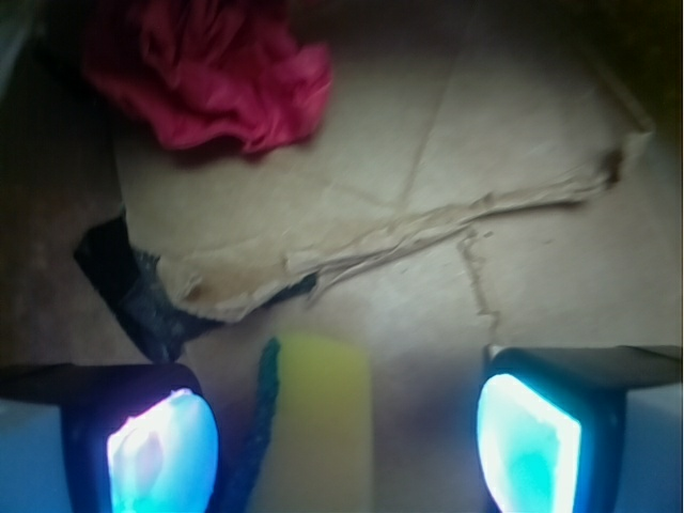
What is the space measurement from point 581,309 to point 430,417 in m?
0.054

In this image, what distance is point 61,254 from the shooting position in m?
0.092

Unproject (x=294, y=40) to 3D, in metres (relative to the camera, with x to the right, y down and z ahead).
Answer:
(-0.010, -0.071, 0.110)

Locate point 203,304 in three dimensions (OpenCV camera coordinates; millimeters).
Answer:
(-27, 9, 78)

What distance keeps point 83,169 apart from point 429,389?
0.120 metres

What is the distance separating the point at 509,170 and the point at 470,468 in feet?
0.283

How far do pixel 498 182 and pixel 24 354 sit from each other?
0.133 meters

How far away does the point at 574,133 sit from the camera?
0.323 feet

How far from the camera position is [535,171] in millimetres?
100

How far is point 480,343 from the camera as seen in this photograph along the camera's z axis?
99mm

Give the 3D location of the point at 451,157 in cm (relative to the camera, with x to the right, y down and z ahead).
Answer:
(3.7, -3.1, 10.3)

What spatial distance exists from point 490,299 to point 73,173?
125 mm

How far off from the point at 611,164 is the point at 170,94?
0.119m

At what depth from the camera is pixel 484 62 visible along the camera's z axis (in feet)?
0.344

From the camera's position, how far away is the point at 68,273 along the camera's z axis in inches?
3.67

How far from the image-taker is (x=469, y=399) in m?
0.098

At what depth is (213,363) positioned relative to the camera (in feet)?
0.341

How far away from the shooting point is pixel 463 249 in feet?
0.331
